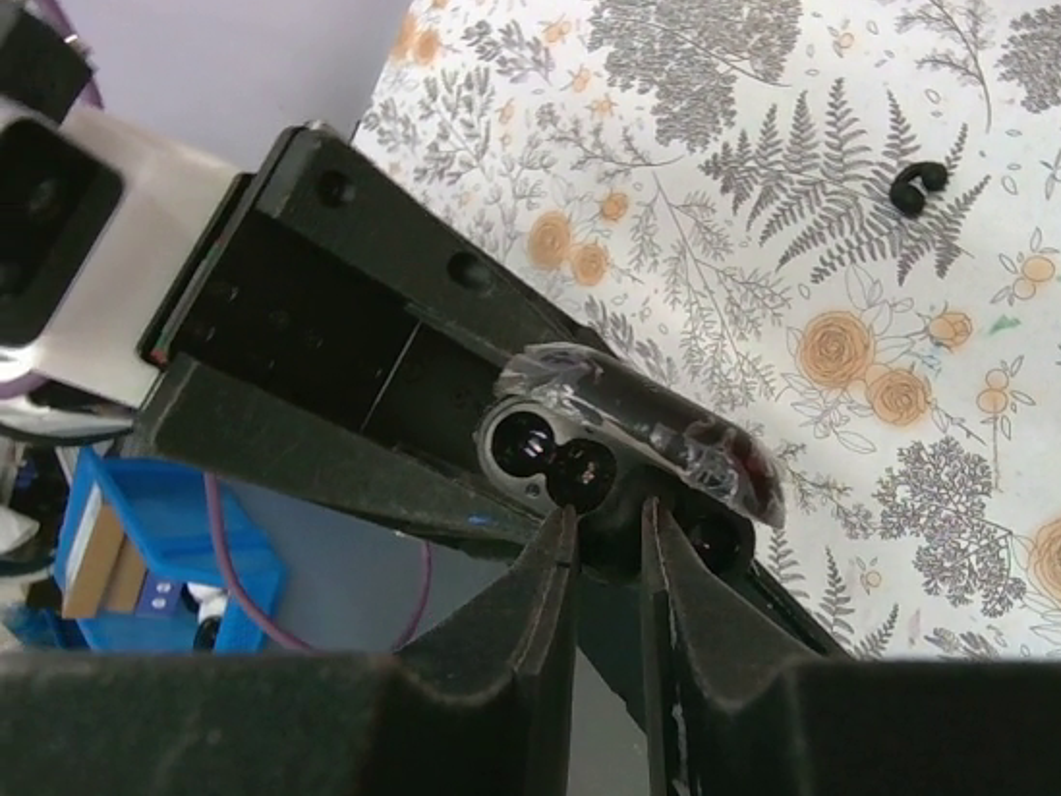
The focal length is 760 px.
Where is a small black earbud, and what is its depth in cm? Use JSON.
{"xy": [909, 199], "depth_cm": 35.8}
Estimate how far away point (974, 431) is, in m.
0.35
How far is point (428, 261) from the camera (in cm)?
17.1
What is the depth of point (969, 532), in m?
0.35
